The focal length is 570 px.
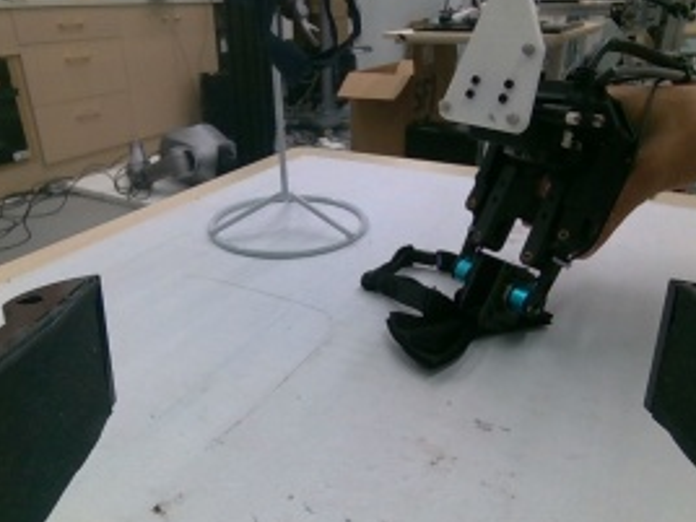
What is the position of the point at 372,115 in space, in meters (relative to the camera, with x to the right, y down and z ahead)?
(0.095, -0.579, 2.265)

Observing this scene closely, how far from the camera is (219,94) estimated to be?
10.084 feet

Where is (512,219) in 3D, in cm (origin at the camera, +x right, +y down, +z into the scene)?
(9.7, -2.4, 33.9)

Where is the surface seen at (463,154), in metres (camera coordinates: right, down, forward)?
(0.438, -0.406, 2.185)

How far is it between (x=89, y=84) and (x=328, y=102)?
56.58 inches

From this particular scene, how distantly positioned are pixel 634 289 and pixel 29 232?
7.603 feet

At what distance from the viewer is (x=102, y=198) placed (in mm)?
2496

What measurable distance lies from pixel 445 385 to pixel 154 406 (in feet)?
0.48

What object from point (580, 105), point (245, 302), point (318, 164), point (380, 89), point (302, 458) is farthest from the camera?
point (380, 89)

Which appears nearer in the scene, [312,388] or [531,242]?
[312,388]

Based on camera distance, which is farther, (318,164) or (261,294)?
(318,164)

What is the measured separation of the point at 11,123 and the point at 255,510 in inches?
113.28

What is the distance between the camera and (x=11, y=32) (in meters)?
2.44

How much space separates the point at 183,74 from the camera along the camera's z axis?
3.26 meters

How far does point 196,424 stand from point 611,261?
32.5 centimetres

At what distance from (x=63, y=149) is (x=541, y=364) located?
294.5cm

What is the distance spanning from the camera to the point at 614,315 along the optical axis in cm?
35.5

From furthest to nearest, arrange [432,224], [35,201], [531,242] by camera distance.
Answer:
[35,201] → [432,224] → [531,242]

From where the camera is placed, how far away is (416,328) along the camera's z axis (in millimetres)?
320

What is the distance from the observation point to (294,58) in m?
0.40

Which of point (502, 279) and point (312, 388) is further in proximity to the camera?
point (502, 279)

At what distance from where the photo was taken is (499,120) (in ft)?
0.89

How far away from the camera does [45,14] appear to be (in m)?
2.54
